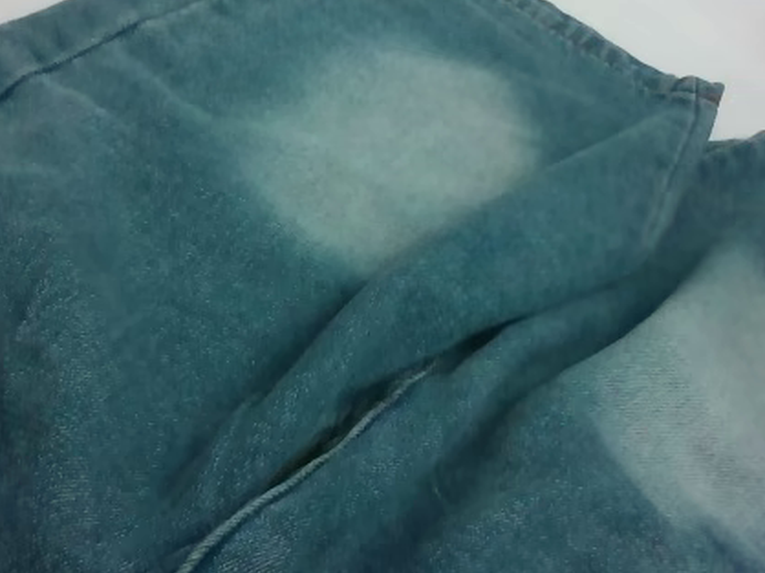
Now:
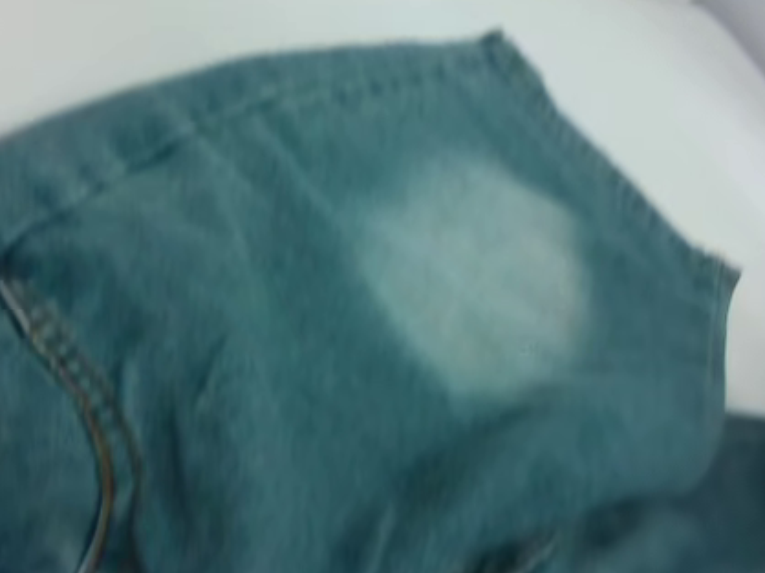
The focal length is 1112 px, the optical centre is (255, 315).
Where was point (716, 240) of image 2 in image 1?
[685, 59]
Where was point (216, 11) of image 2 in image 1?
out of view
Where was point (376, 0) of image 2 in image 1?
out of view
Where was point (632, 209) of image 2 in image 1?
[581, 50]
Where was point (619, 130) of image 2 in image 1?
out of view
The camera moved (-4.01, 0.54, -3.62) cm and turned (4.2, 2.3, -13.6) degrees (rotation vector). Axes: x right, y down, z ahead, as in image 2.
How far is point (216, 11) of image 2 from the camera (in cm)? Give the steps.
Match in image 1: out of view, so can't triangulate
Estimated depth ≈ 44.5 cm
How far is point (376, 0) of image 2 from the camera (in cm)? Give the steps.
Match in image 1: out of view, so can't triangulate
Estimated depth ≈ 53.7 cm
